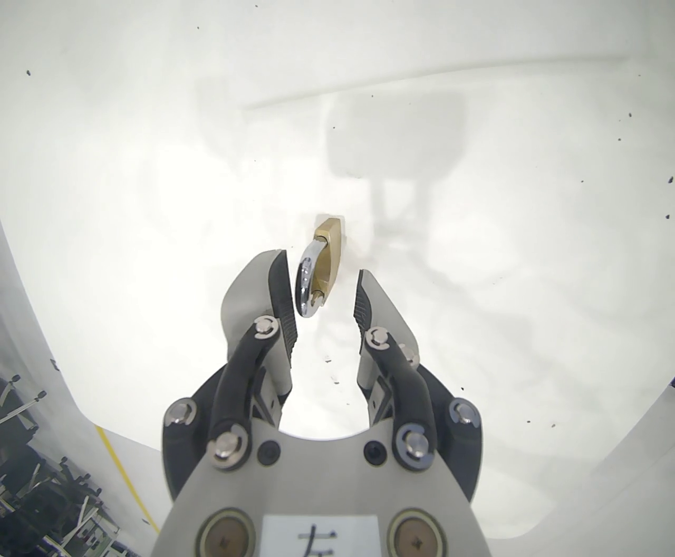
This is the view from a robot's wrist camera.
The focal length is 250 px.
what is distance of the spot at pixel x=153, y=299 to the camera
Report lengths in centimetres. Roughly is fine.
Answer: 21
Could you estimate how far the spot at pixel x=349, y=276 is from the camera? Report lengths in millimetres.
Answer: 170
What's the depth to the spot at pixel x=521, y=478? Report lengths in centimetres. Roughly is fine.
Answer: 23
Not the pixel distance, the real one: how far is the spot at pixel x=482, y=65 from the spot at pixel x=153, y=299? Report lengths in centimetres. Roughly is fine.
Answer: 27
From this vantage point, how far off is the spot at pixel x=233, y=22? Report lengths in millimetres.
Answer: 122
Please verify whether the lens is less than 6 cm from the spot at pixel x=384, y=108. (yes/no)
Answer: No.
